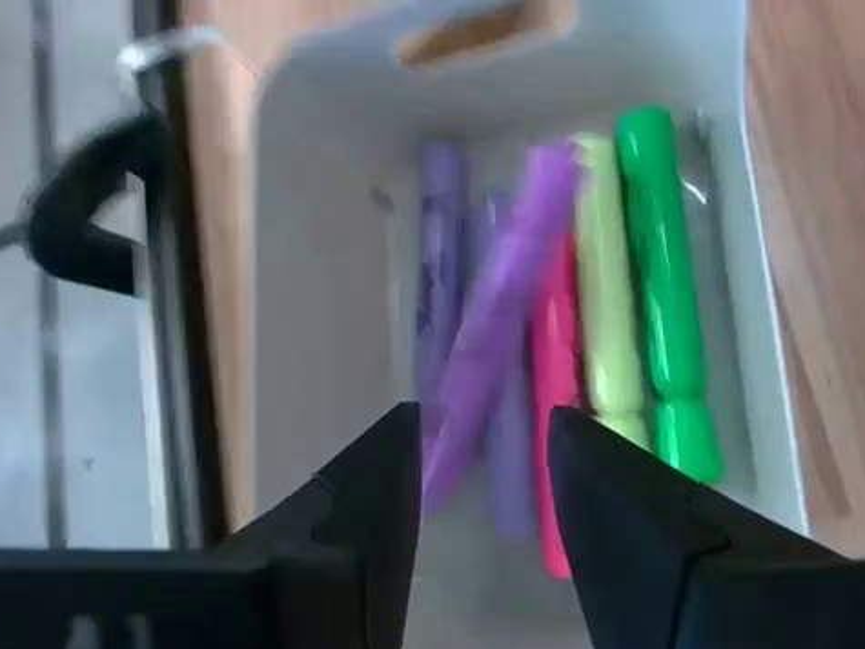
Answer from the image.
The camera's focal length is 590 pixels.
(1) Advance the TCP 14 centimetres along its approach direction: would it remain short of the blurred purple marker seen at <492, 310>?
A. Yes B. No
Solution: B
